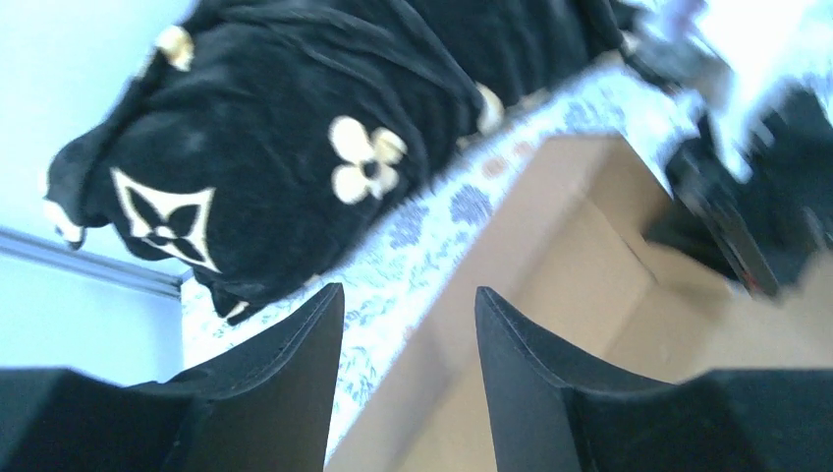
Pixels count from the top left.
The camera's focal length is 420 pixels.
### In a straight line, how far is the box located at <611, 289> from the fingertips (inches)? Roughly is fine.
10 inches

